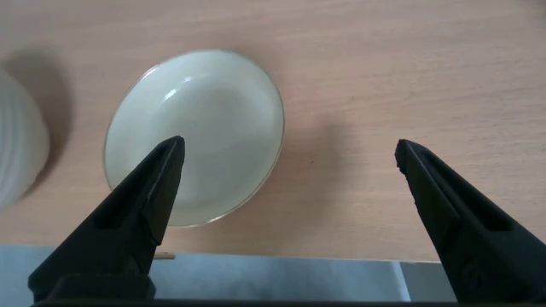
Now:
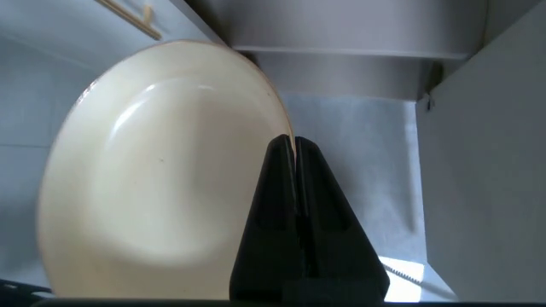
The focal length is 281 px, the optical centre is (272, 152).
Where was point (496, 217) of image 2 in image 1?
out of view
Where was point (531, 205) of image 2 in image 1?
out of view
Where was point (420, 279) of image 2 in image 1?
out of view
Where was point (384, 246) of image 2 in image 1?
out of view
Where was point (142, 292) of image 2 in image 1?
out of view
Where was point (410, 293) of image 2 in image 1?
out of view
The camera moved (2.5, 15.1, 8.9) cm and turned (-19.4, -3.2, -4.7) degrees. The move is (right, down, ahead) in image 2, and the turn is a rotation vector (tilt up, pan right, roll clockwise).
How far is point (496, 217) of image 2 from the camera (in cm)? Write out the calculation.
Same point in image 1: out of view, so can't triangulate
Estimated depth ~ 34.7 cm
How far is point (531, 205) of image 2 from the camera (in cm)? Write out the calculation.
Same point in image 1: out of view, so can't triangulate
Estimated depth ~ 27.8 cm
